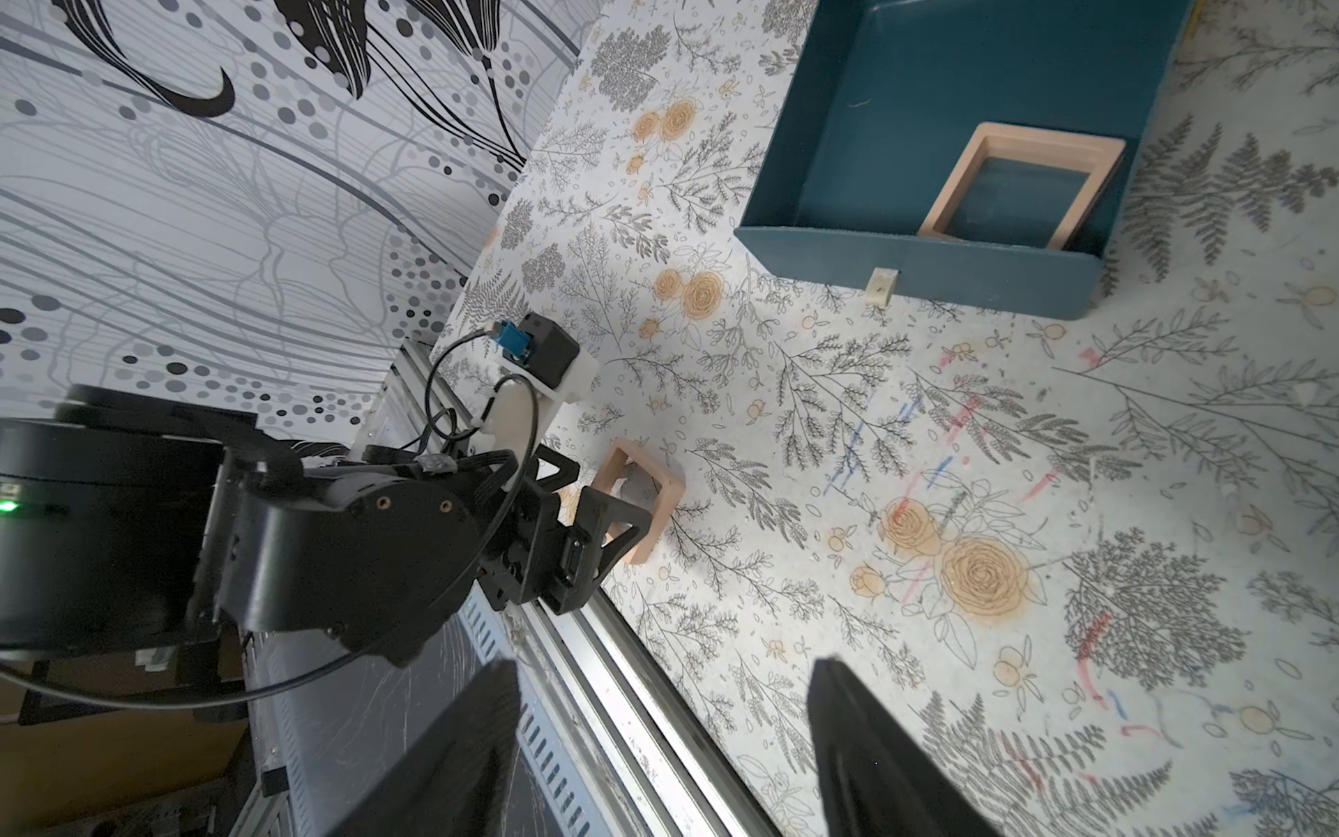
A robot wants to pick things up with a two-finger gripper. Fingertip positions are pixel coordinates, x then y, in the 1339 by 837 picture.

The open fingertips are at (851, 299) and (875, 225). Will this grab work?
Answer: Yes

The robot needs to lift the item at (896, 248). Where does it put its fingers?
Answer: [[863, 327], [900, 232]]

